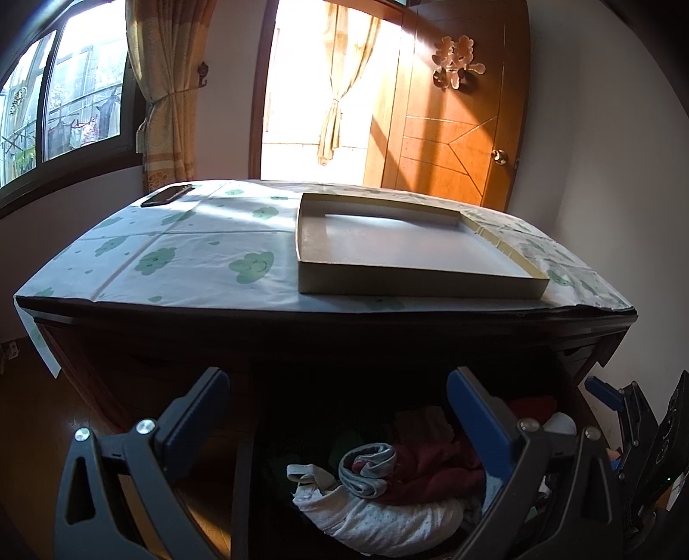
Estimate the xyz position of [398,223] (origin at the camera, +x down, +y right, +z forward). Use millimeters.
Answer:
(-116, 100, 409)

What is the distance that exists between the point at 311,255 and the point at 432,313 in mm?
141

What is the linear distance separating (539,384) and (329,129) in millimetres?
3067

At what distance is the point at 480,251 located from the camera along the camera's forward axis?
35.9 cm

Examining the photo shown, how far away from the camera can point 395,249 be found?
0.32 m

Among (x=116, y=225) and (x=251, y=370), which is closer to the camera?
(x=251, y=370)

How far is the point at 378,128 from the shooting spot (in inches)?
54.43

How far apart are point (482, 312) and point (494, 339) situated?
0.04 meters

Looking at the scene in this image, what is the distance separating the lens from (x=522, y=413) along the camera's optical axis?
9.41 inches

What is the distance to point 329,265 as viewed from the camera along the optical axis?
8.11 inches

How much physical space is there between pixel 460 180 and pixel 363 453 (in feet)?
3.90

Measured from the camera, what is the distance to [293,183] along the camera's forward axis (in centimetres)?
61.1

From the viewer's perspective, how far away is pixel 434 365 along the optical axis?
228mm

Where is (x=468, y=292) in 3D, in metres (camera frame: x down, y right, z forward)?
(-0.003, 0.131, 0.238)

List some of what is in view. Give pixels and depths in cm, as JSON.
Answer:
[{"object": "shallow empty box", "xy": [405, 284], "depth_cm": 22.3}, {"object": "dark phone", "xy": [166, 195], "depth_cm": 47.1}, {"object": "wooden door", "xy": [456, 125], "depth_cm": 93.0}]

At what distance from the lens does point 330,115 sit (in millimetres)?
2482

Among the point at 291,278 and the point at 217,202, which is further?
the point at 217,202

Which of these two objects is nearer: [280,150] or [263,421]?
[263,421]
